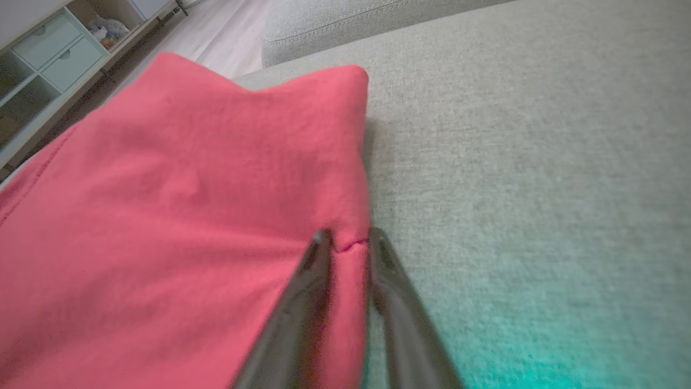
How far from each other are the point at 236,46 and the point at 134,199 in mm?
1644

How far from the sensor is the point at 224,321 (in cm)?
8.2

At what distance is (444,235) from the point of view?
0.088 metres

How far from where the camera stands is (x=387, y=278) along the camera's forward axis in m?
0.075

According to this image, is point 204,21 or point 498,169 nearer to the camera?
point 498,169

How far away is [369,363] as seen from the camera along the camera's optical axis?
0.075m

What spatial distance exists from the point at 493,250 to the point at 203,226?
98mm

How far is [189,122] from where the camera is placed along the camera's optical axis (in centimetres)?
9.6

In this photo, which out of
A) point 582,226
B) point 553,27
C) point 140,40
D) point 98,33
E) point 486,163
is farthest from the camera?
point 140,40

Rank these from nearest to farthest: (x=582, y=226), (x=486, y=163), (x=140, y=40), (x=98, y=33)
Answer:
(x=582, y=226)
(x=486, y=163)
(x=98, y=33)
(x=140, y=40)

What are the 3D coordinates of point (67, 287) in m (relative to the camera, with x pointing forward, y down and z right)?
(0.086, 0.024, -0.095)

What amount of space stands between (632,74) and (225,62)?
1582mm

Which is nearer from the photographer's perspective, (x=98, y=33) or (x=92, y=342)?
(x=92, y=342)

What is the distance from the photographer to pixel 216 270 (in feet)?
0.296

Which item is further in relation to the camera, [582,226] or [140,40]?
[140,40]

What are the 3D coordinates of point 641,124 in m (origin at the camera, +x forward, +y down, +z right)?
(0.089, -0.033, 0.106)

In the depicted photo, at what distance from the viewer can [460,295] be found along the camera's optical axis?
0.077 meters

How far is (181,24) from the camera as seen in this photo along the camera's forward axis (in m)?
2.152

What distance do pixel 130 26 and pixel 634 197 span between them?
2920 mm

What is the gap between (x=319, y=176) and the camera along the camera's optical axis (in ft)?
0.309

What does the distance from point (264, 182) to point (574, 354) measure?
0.333 feet

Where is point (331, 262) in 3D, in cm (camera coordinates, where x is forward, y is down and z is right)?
(8.7, 1.5, -0.5)
